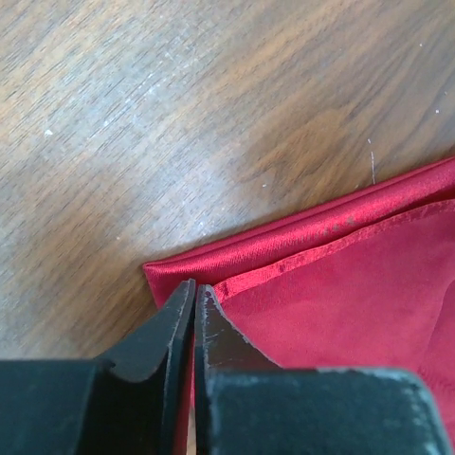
How far away from the fingertips is the napkin at (362, 275)? (Unit: inches) Just the number.
3.9
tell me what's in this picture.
a dark gripper is reaching toward the corner of a red cloth lying on a brown wood-grain surface.
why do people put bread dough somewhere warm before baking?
the warmth helps the yeast work so the dough rises.
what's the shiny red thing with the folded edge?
it's a piece of smooth red fabric with a hemmed edge.
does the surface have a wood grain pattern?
yes, you can see the wood grain running across it.
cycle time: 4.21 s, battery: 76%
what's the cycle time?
the cycle time is 4.21 s.
